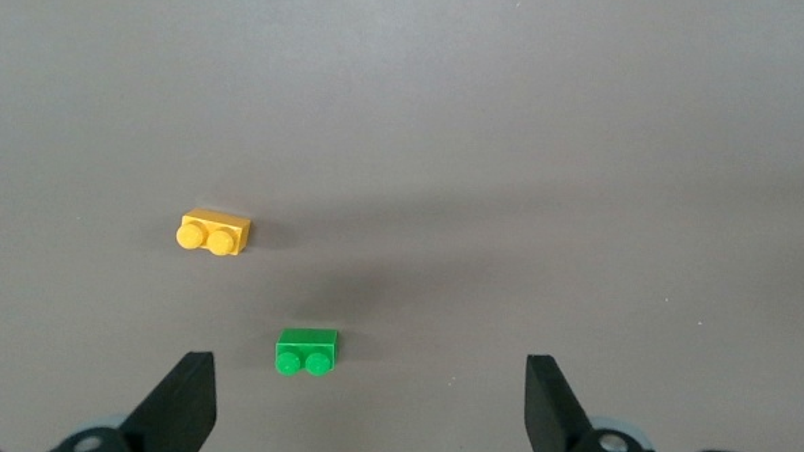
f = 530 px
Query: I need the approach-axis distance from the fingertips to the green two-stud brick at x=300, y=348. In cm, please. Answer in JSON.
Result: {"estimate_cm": 39.2}
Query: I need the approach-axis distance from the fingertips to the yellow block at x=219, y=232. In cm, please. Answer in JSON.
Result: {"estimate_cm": 37.0}
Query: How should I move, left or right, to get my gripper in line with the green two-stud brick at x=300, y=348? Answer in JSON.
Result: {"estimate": "left"}
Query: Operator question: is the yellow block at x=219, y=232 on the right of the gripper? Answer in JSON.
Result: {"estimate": false}
